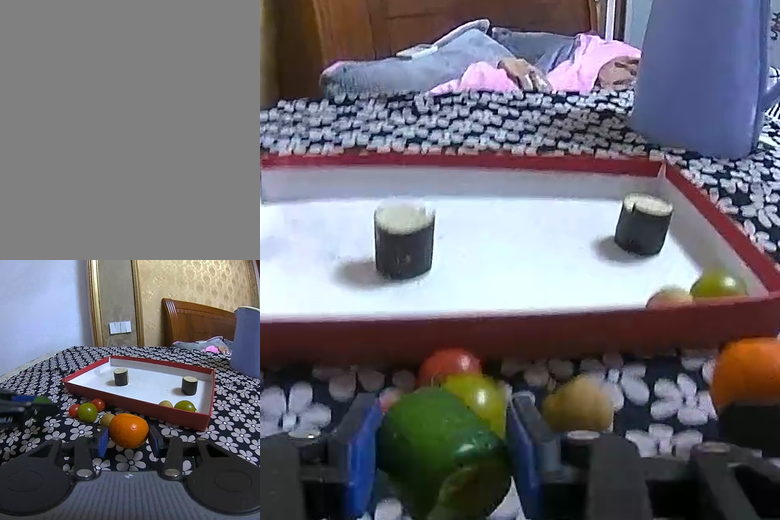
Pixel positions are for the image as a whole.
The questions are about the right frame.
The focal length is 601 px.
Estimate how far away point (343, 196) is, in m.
0.42
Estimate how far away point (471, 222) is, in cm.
40.4
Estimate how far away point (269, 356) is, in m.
0.26
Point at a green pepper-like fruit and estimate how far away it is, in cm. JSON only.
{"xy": [437, 457], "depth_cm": 11.8}
